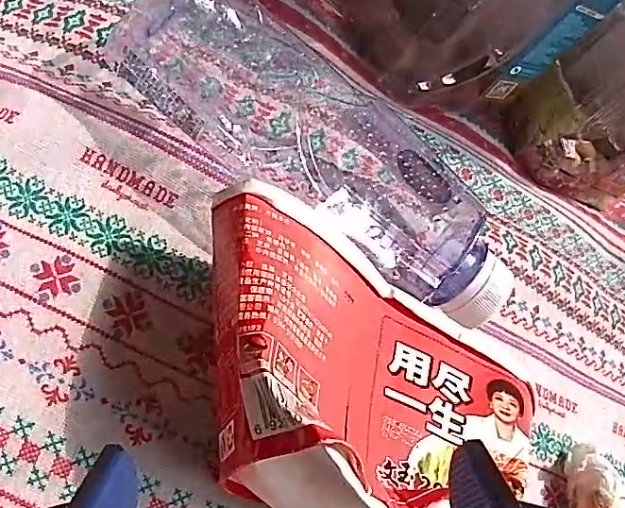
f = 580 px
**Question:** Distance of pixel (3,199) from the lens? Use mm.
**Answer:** 190

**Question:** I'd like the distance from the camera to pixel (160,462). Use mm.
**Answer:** 175

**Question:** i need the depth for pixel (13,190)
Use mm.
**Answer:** 194

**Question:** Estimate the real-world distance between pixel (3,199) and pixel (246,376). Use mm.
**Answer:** 120

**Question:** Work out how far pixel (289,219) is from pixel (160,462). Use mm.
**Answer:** 88

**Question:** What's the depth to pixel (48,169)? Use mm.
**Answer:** 202

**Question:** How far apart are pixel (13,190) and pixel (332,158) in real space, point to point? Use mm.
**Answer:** 122

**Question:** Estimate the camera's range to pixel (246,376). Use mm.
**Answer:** 140

